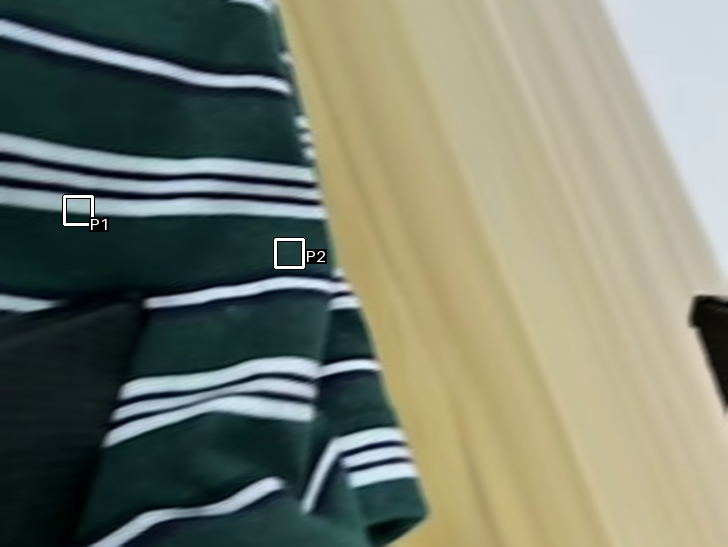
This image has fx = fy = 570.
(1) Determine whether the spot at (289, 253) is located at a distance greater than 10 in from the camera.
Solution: no
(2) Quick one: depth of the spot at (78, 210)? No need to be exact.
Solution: about 4 in
